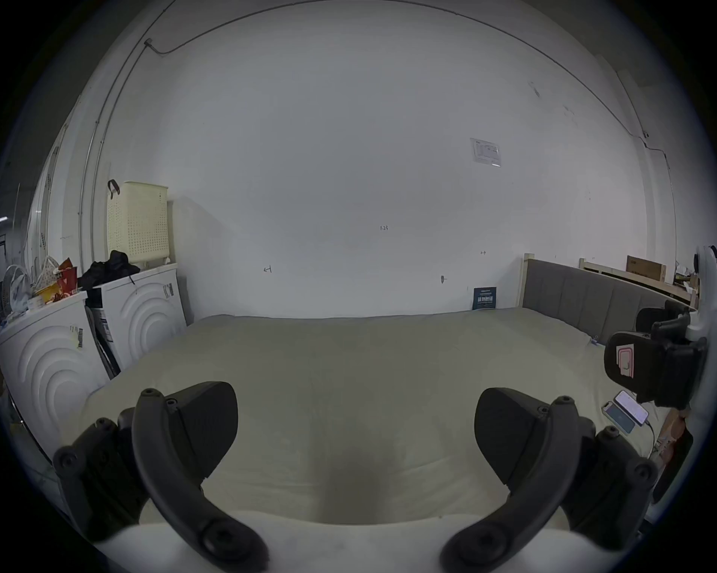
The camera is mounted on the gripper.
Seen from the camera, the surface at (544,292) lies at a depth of 90.7 centimetres.
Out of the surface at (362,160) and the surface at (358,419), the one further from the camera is the surface at (362,160).
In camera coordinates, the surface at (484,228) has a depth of 110.1 centimetres.
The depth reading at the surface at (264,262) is 111.1 centimetres.
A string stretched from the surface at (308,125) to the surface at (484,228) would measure 117.7 centimetres.
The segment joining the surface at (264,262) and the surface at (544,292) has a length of 160.1 centimetres.
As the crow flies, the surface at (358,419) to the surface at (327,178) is 107.3 centimetres.
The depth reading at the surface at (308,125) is 94.6 centimetres.
